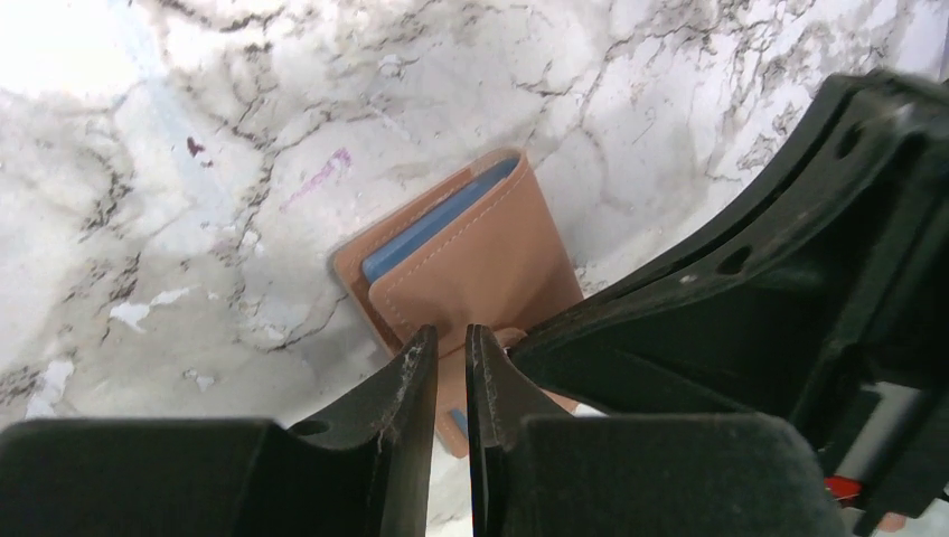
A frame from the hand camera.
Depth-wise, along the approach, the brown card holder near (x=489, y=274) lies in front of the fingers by 0.9 inches.
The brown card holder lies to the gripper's right.
